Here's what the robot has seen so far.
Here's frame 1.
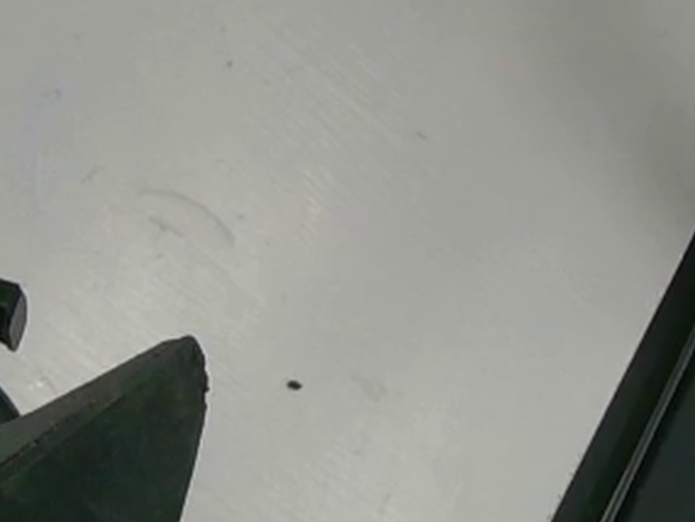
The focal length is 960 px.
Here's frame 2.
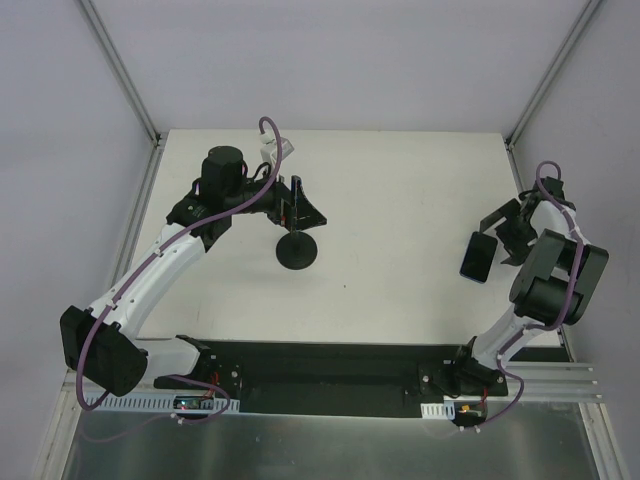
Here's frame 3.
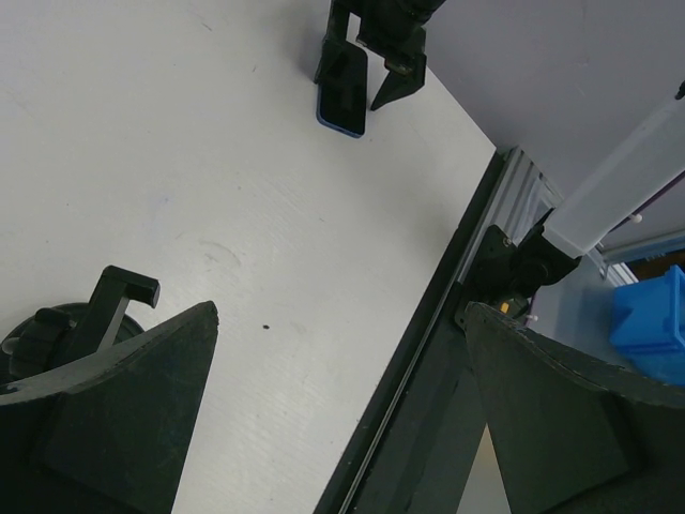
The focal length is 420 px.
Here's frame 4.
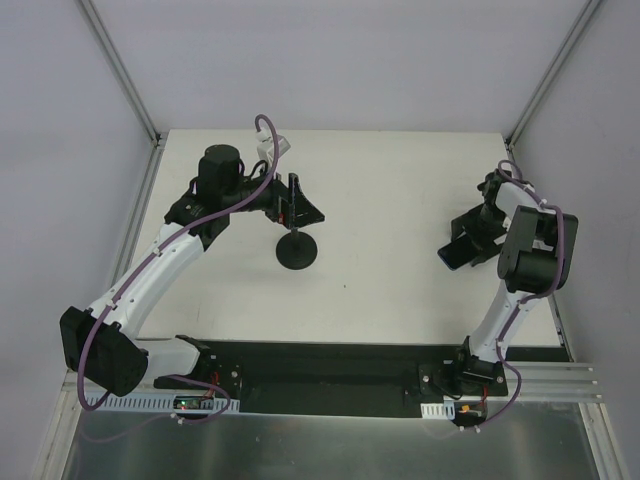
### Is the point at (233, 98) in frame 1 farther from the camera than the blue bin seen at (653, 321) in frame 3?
no

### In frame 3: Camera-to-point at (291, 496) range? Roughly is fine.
39 cm

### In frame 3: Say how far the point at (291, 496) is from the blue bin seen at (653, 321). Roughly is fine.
68 cm

